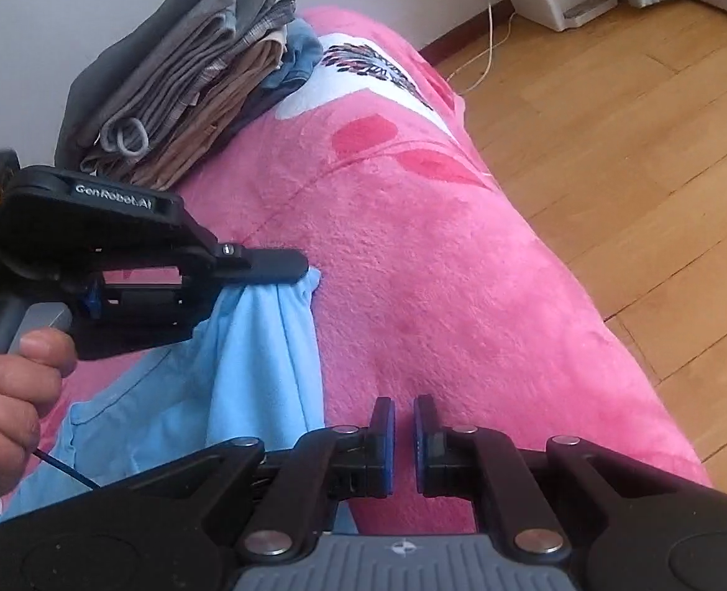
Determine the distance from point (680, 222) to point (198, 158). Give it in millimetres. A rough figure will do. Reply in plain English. Going straight from point (680, 222) to point (198, 158) covers 699 millimetres.
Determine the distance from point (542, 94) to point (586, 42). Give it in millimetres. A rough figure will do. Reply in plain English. Going straight from point (542, 94) to point (586, 42) covers 228 millimetres.
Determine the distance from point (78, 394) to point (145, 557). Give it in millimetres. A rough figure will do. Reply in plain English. Going straight from point (78, 394) to point (145, 557) covers 422 millimetres.
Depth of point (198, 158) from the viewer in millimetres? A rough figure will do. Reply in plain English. The camera sees point (198, 158) at a depth of 443 millimetres.
